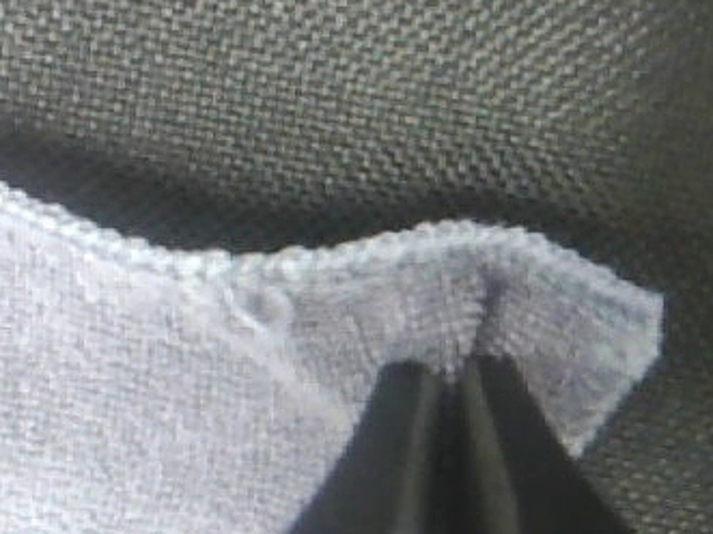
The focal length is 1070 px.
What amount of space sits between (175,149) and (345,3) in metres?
0.026

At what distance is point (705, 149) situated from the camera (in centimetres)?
12.0

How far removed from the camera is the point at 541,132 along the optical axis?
4.76 inches

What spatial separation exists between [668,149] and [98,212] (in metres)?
0.066

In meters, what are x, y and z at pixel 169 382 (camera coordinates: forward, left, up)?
(0.131, 0.022, -0.013)

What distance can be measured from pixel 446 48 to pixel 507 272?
0.026 m

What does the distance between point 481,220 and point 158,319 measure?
3.9 centimetres

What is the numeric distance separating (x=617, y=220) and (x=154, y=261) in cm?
5.3

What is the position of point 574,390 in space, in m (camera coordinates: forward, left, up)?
(0.125, -0.025, -0.014)

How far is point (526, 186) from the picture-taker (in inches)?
4.83

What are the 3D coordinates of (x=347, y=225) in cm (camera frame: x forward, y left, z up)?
(12.5, 0.1, 0.5)

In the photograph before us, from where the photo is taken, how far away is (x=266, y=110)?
122 mm

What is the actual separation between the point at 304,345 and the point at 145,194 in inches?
0.99

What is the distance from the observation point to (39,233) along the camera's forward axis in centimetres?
12.5

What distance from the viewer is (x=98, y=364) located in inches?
5.16

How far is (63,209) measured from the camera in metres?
0.125

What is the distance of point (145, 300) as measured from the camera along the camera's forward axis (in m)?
0.126

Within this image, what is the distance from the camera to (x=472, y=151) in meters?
0.122
